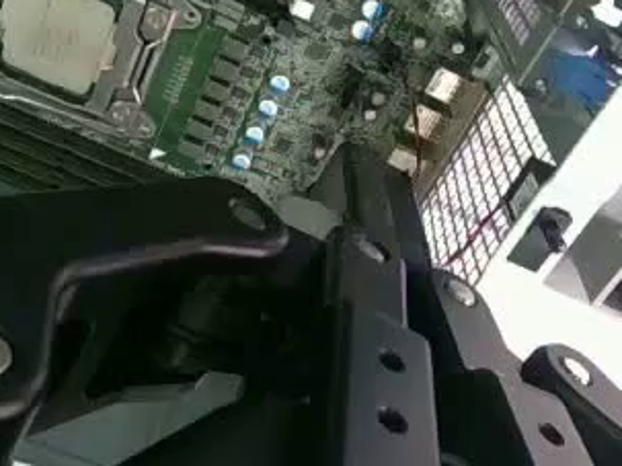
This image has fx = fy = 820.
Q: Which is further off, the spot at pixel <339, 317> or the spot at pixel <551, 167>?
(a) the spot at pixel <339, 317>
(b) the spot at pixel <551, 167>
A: b
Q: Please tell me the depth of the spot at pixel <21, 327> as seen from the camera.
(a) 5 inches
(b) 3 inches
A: b
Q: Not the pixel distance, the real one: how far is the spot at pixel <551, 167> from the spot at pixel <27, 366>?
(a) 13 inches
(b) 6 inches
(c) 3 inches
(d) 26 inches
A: b
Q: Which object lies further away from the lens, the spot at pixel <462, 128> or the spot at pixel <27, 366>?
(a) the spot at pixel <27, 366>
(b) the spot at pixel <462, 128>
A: b
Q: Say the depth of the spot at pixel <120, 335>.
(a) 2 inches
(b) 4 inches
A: b
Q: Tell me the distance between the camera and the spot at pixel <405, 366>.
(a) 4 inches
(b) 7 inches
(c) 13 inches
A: a
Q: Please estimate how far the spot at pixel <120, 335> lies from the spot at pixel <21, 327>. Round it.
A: 1 inch
